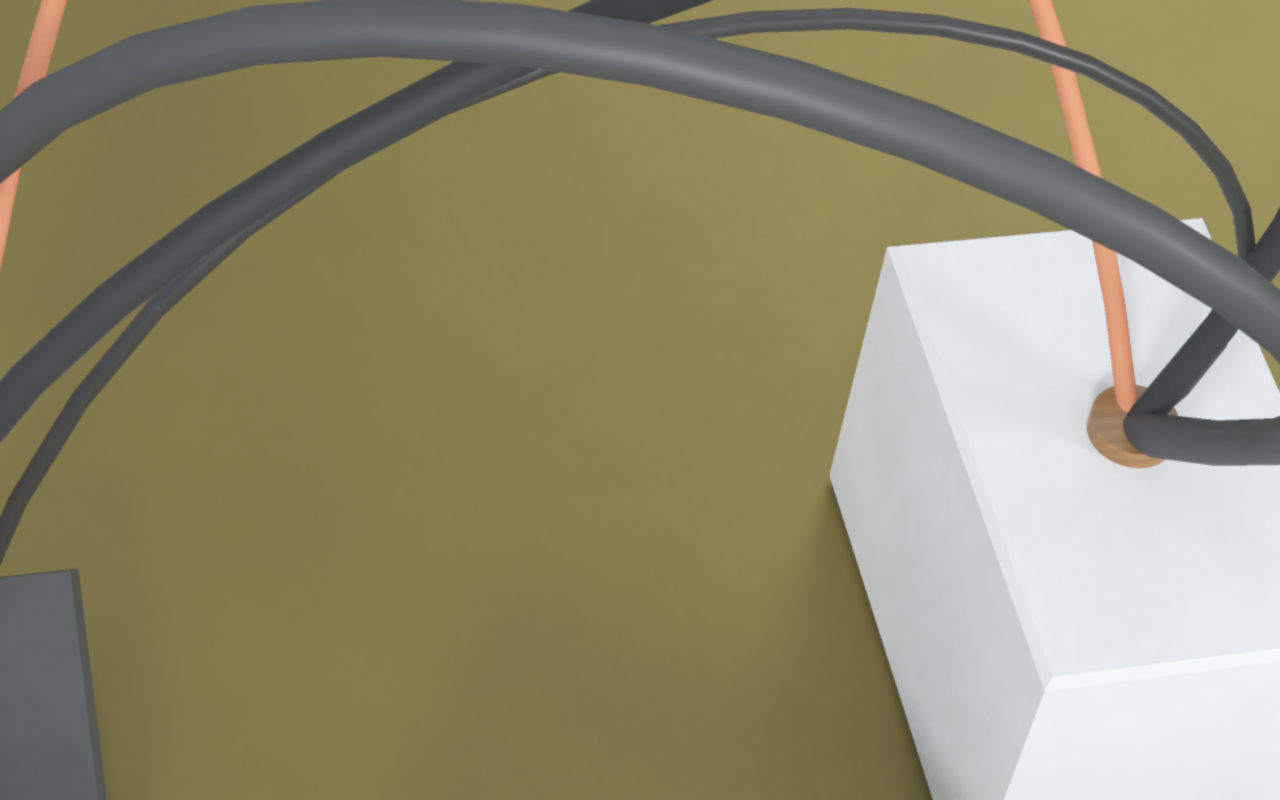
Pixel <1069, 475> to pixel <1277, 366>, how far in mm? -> 174 millimetres
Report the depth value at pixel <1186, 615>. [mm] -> 652 millimetres
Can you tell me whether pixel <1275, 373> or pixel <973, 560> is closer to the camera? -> Pixel <973, 560>
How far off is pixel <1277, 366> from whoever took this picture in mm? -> 826 millimetres
